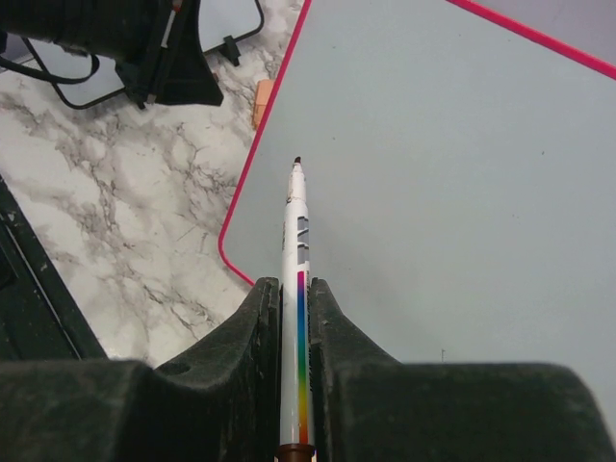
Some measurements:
What is the depth value of pixel <146, 146>? Reply in plain English. Depth: 21.2 inches.
What is the depth value of pixel <173, 238>? Reply in plain English. Depth: 18.9 inches.
What is the depth value of pixel <43, 108>? Reply in plain English. Depth: 22.4 inches.
What is the depth value of pixel <379, 231>? Reply in plain English. Depth: 13.3 inches.
What is the depth value of pixel <37, 369>? Reply in plain English. Depth: 1.3 inches.
